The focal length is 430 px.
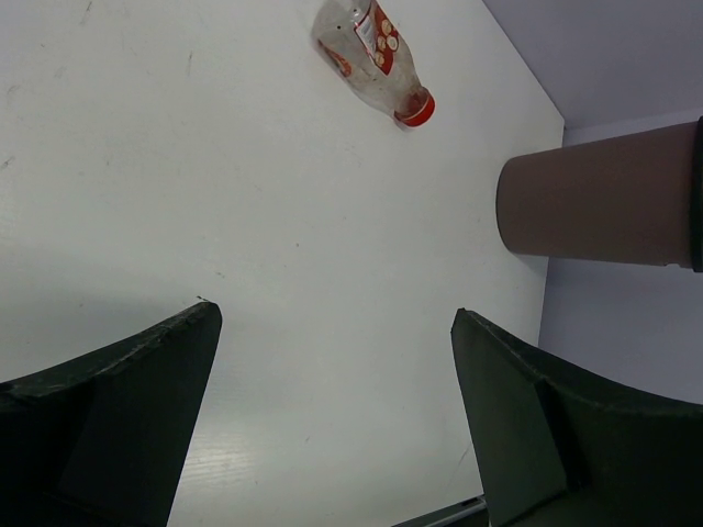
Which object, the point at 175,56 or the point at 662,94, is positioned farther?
the point at 662,94

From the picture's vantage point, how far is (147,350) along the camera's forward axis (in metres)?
0.100

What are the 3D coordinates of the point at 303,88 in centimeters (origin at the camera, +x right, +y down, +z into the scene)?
(-4.2, -15.7, 37.6)

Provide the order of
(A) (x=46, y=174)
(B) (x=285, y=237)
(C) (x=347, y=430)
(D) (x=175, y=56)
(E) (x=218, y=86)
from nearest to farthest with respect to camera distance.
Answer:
(A) (x=46, y=174)
(D) (x=175, y=56)
(E) (x=218, y=86)
(B) (x=285, y=237)
(C) (x=347, y=430)

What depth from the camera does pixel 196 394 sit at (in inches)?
5.18

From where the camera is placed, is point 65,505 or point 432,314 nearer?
point 65,505

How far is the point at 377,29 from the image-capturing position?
374 millimetres

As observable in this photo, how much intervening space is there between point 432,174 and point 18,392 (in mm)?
495

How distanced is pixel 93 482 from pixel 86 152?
0.236 metres

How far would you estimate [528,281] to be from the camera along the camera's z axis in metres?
0.753

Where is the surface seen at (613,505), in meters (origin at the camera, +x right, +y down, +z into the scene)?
(0.039, 0.035, 0.063)

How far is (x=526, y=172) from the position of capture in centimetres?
62.5

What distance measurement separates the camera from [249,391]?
348 millimetres

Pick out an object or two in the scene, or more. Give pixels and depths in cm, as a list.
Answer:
- bin (599, 198): 54.4 cm

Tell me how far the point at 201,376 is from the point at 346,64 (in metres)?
0.332

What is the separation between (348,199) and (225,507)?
0.286 metres

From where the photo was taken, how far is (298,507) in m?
0.390

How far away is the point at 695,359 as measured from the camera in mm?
681
